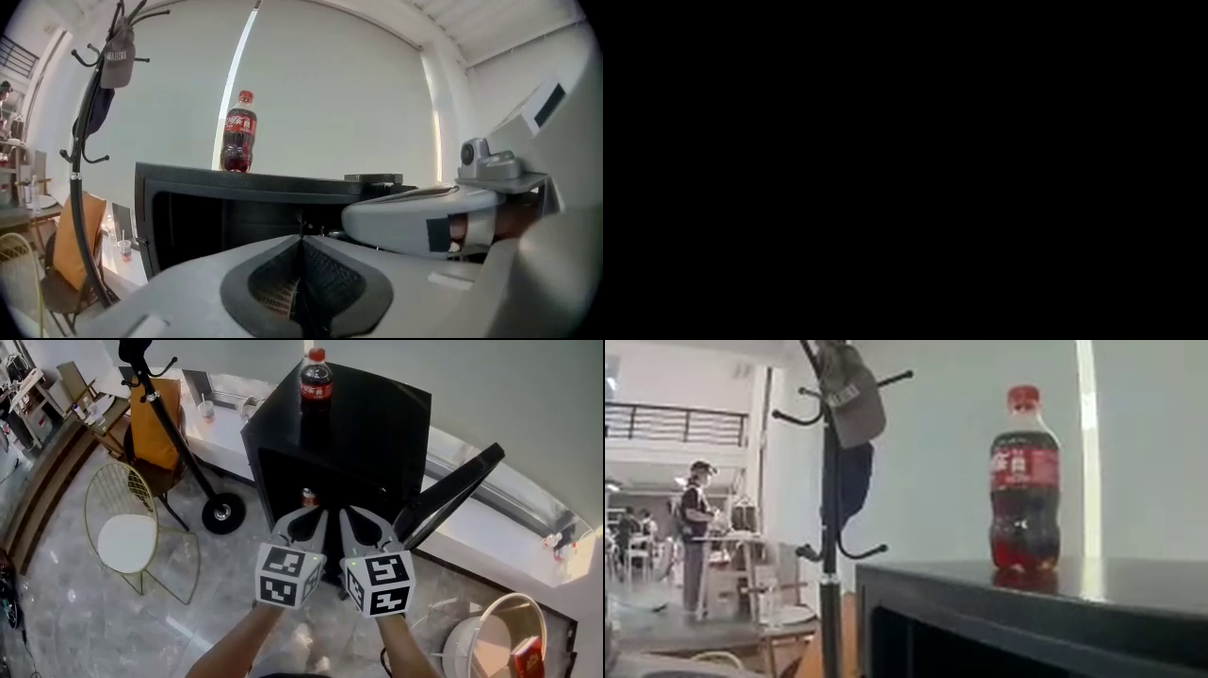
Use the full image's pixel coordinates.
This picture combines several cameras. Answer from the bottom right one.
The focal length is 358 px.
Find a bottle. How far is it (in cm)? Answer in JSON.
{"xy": [1023, 481], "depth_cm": 28.7}
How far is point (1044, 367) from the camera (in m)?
0.891
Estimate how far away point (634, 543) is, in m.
4.429
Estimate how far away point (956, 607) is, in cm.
22.6
